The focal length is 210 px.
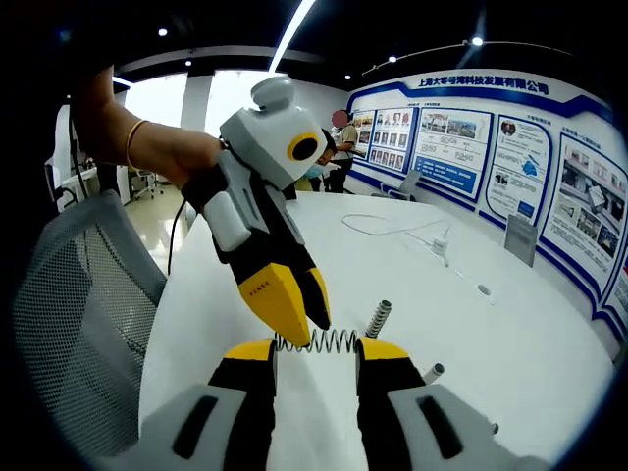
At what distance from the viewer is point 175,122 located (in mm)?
3064

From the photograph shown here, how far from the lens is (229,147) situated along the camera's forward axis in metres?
0.131

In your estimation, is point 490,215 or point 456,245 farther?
point 490,215

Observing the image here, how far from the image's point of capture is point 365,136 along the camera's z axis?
3.625 meters

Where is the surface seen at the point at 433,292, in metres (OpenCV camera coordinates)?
(0.211, 0.091, 0.328)

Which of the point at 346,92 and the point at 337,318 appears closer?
the point at 337,318

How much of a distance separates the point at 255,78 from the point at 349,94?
2.215m

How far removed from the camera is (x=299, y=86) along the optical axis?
11.943 ft

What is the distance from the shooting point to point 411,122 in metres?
2.460

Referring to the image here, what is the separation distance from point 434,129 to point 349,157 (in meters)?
1.253

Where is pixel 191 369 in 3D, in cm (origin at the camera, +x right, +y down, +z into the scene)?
(-12.4, 12.5, 14.8)

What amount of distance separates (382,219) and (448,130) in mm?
2286

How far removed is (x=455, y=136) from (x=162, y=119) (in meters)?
5.295

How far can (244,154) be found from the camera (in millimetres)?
130

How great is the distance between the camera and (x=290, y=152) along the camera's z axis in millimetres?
146

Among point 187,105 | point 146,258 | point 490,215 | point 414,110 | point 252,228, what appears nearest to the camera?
point 252,228

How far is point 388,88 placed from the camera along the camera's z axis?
9.062 ft

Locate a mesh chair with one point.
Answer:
(79, 324)

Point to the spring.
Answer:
(316, 341)
